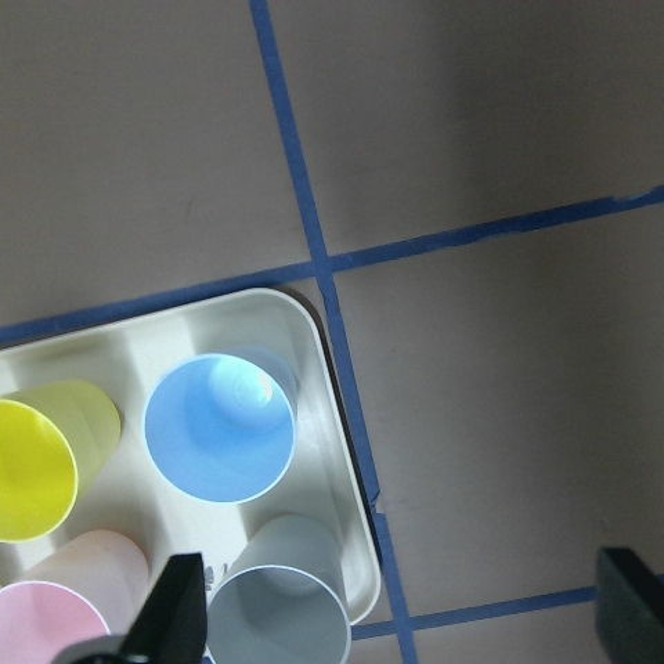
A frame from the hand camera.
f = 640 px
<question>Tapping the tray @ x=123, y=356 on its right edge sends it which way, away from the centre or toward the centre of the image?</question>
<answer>away from the centre</answer>
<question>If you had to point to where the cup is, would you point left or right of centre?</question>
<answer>left</answer>
